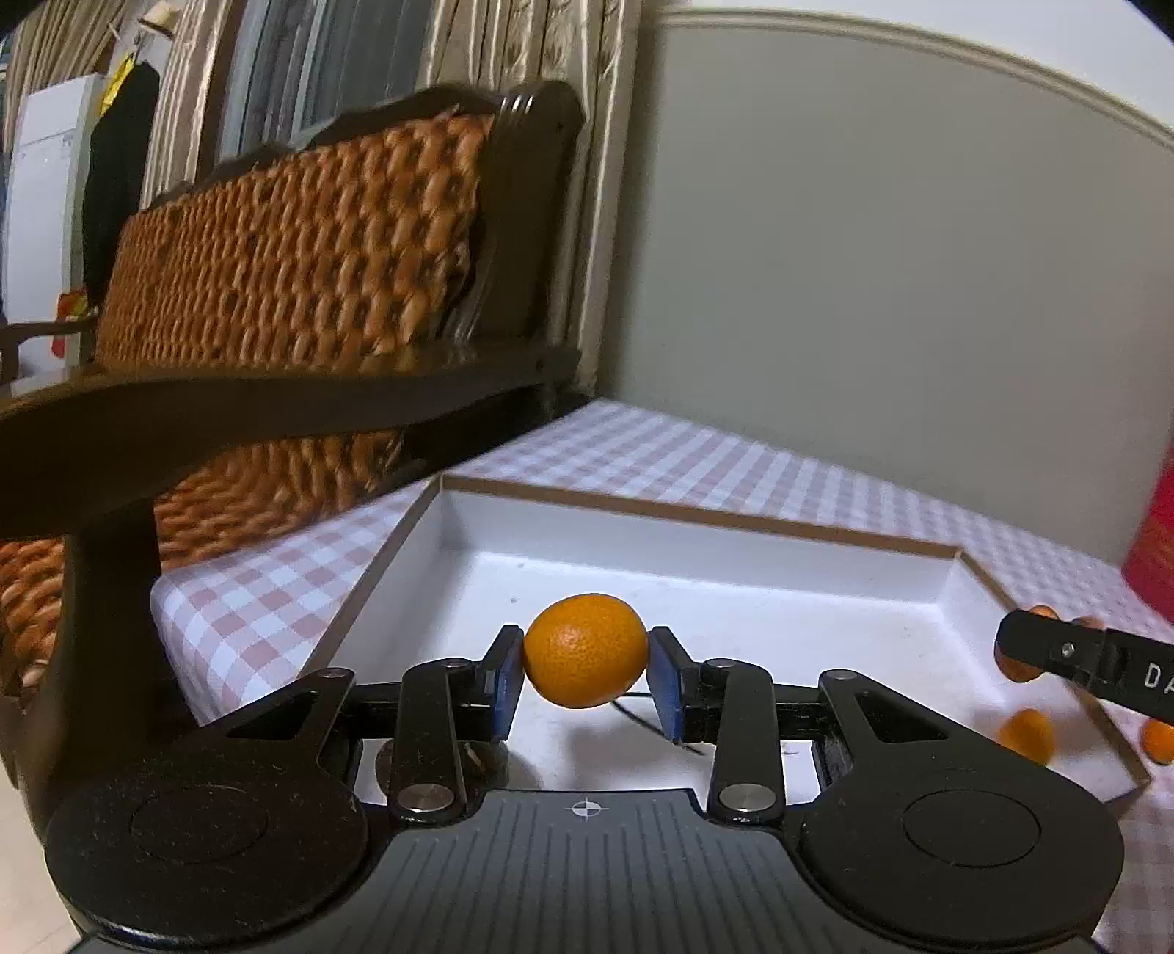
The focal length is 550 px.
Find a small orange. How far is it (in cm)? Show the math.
Pixel: (585, 650)
Opposite edges: (576, 596), (595, 705)
Apparent span = sqrt((595 - 576)**2 + (705 - 596)**2) = 111 px
Actual span ~ 2.9 cm
Depth = focal length * actual span / apparent span = 550 * 2.9 / 111 = 14.4 cm
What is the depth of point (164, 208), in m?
0.901
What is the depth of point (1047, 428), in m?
0.447
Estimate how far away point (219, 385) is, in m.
0.251
